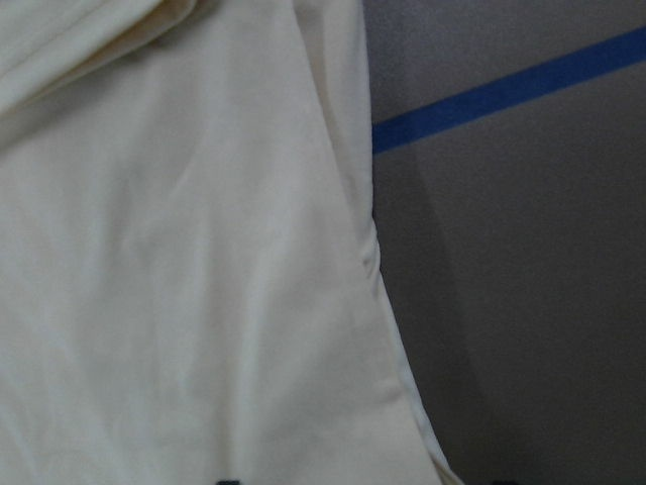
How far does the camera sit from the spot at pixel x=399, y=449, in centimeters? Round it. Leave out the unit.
16
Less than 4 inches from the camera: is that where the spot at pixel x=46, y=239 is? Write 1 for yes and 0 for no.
0
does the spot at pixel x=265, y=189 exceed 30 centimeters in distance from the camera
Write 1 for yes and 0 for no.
0
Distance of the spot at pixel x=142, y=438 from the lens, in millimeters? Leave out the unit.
177
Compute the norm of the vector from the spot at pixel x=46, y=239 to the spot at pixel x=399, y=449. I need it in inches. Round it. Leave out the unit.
6
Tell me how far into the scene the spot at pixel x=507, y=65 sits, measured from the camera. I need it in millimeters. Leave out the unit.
153
